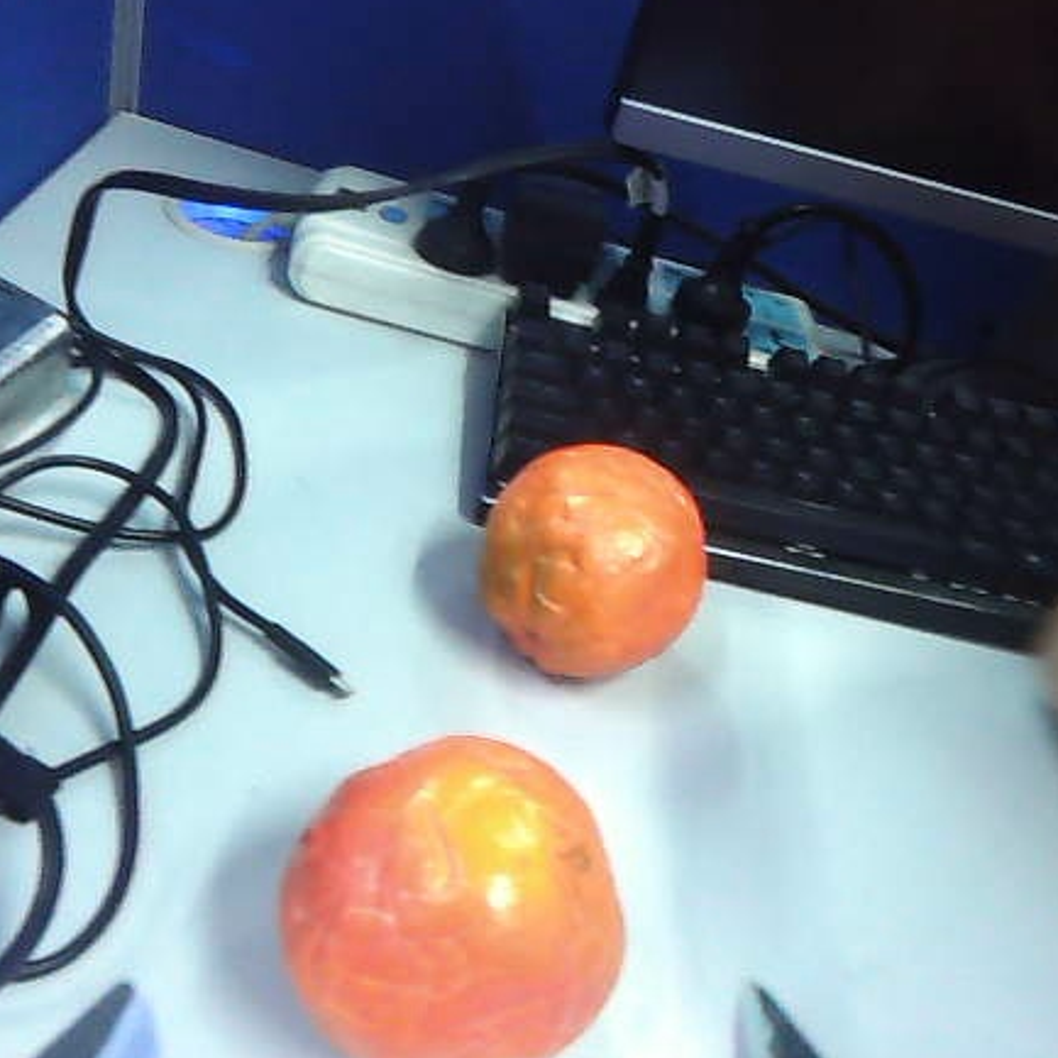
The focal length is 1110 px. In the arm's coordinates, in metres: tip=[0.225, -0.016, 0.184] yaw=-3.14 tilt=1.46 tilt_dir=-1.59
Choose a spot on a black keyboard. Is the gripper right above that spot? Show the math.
Black keyboard: at (919, 499)
Going straight down, the gripper lands: below the image
Gap right in the image: about 0.195 m
Gap up in the image: about 0.337 m
Image right, in the arm's axes = (cos(yaw), sin(yaw)) = (cos(-3.14), sin(-3.14)) = (-1.000, -0.002)
Image up, in the arm's axes = (-sin(yaw), cos(yaw)) = (0.002, -1.000)
Move = gap right * image right + gap up * image up = 0.195 * (-1.000, -0.002) + 0.337 * (0.002, -1.000) = (-0.194, -0.337) m
Goal = tip + move = (0.225, -0.016) + (-0.194, -0.337) = (0.031, -0.353) m
Distance to move = sqrt((-0.194)^2 + (-0.337)^2) = 0.389 m
Lined up (within 0.02 m)? 0.389 >= 0.02, so no
